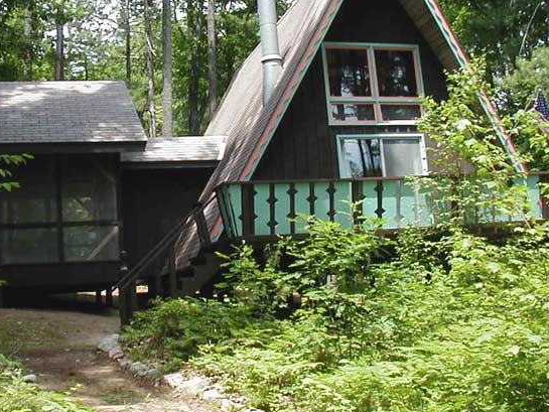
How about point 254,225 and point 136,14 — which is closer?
point 254,225

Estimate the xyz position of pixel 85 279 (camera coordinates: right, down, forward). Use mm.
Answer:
(-3922, 1524, 14569)

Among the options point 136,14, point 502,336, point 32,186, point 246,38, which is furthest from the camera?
point 136,14

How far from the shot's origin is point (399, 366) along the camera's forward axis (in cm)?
589

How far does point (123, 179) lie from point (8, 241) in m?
2.93

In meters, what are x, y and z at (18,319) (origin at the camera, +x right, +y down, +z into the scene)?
(-4.53, 2.02, 12.43)

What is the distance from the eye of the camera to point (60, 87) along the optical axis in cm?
1703

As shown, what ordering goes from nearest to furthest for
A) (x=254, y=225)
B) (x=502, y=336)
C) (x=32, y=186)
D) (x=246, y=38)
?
(x=502, y=336), (x=254, y=225), (x=32, y=186), (x=246, y=38)

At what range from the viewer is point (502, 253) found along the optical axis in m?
6.06

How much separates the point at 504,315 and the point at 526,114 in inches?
65.0

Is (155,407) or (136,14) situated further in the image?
(136,14)

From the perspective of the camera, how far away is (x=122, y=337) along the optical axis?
10.1 meters

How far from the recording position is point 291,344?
23.3 ft

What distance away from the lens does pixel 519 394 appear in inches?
184

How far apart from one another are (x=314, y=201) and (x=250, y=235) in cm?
127

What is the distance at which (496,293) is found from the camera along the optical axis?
5.55 metres

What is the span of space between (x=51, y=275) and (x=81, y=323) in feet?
7.30

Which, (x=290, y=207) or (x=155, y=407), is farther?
(x=290, y=207)

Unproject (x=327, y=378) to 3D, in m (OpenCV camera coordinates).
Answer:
(0.41, 1.35, 5.68)

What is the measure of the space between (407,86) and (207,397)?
879 cm

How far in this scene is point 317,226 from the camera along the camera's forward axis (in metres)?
7.31

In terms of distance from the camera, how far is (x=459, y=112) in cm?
748

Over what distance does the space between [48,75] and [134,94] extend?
8.65 metres
